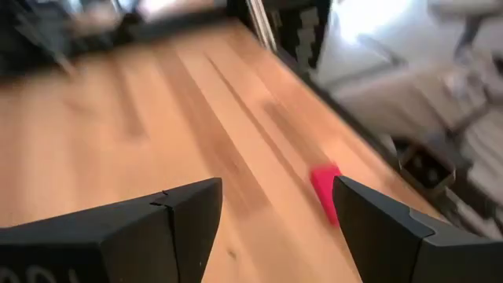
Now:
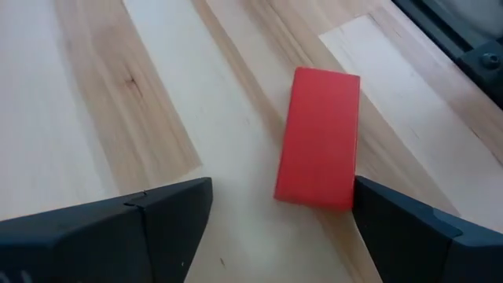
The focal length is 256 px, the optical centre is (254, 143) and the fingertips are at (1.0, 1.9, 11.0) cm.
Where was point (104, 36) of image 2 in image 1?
[218, 145]
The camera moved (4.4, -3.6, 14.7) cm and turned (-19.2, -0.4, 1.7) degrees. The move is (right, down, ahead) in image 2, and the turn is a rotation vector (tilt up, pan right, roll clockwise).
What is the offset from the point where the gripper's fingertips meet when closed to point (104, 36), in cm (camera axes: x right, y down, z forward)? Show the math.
Match in image 1: (218, 145)
Lens distortion: small
Without the rotation = (218, 145) rotated by (19.2, 0.4, -1.7) degrees = (217, 57)
Shift in x = 217 - 104 = 113 px
Pixels from centre = 217 - 254 = -37 px
Depth = (focal length · move right - pixels from centre · move ahead) / shift = (256 · 4.4 - (-37) · 14.7) / 113 = (1126.4 - (-543.9)) / 113 = 1670.3 / 113 = 14.8 cm
Right of the camera ≈ -8.8 cm
Down from the camera ≈ -6.3 cm
Offset = (right, down, depth) - fingertips = (-8.8, -6.3, 14.8) - (1.0, 1.9, 11.0) = (-9.8, -8.2, 3.8) cm
Between the fingers? no
